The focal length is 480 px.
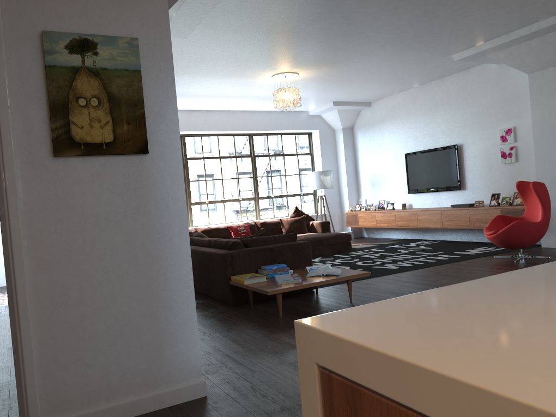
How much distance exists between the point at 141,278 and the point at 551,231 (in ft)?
21.1

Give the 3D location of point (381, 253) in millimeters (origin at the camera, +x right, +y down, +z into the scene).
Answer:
(1695, 742, 7935)

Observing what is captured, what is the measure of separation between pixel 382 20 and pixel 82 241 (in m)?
4.51

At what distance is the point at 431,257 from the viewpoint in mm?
7010

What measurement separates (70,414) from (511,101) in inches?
299

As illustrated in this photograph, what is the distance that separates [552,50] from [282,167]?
593 cm

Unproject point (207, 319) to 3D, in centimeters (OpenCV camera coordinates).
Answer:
(-65, 102, 443)

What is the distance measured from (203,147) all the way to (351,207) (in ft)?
11.6

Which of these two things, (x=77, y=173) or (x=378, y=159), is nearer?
(x=77, y=173)

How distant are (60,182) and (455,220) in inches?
283

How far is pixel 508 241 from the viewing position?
6.09m

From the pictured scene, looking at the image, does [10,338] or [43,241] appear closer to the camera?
[43,241]

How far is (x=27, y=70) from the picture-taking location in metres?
2.29

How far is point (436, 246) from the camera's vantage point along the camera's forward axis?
27.0 feet

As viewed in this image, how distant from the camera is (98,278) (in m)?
2.42

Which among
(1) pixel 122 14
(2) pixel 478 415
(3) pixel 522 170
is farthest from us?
(3) pixel 522 170

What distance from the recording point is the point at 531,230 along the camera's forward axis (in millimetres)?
5947

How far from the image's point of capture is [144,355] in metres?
2.51

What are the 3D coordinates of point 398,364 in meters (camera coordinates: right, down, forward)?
(0.13, 0.16, 0.51)

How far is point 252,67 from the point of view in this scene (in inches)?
277

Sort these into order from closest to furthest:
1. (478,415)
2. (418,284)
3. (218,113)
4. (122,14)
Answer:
(478,415), (122,14), (418,284), (218,113)

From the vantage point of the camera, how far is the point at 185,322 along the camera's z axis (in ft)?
8.59
